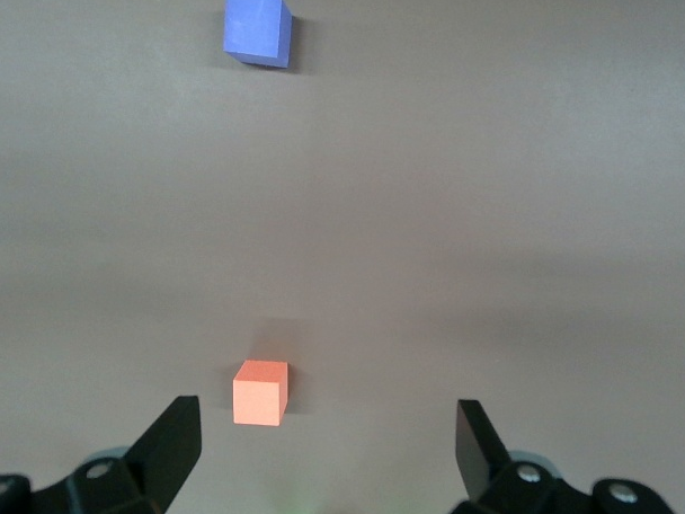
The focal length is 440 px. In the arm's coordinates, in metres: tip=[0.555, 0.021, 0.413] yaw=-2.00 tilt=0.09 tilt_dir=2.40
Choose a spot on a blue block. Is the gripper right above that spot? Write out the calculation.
Blue block: at (257, 37)
Spot straight below the gripper: (358, 231)
Gap right in the picture ≈ -0.103 m
Gap up in the picture ≈ 0.223 m
Picture right, in the arm's axes = (cos(yaw), sin(yaw)) = (cos(-2.00), sin(-2.00)) = (-0.416, -0.909)
Picture up, in the arm's axes = (-sin(yaw), cos(yaw)) = (0.909, -0.416)
Move = gap right × picture right + gap up × picture up = -0.103 × (-0.416, -0.909) + 0.223 × (0.909, -0.416) = (0.246, 0.001) m
Goal = tip + move = (0.555, 0.021) + (0.246, 0.001) = (0.801, 0.022) m
Length of the move = √(0.246² + 0.001²) = 0.246 m
Lined up (within 0.02 m)? 0.246 ≥ 0.02, so no
